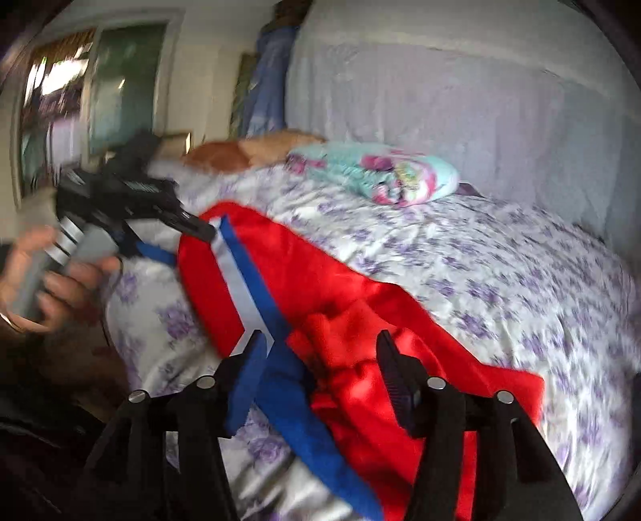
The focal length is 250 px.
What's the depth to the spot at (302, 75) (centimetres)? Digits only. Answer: 96.2
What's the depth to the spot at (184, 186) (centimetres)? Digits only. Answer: 52.3
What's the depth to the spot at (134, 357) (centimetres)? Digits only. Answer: 16.8
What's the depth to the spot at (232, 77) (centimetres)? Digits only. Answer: 132.9
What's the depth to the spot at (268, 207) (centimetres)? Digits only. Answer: 44.6
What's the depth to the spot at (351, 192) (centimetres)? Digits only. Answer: 60.4
